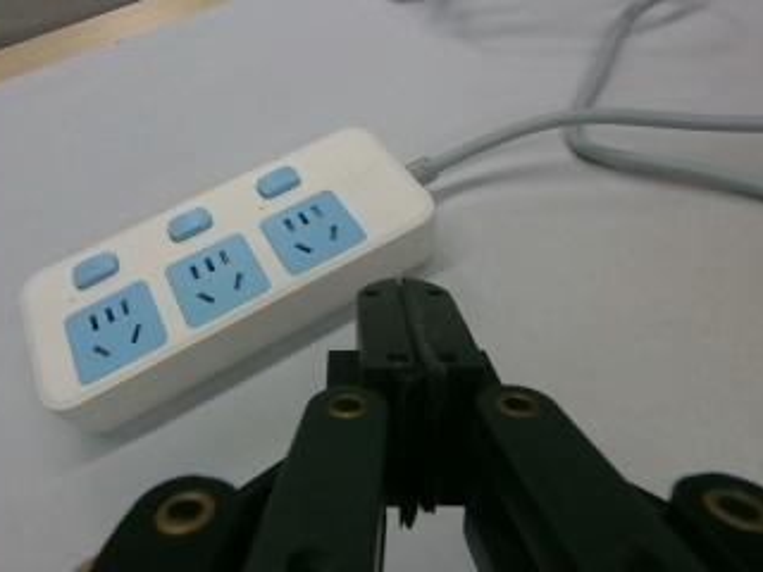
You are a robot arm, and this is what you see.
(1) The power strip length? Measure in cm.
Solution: 16.3
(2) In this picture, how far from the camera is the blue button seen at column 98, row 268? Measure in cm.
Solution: 20.8
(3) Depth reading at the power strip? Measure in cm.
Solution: 20.1
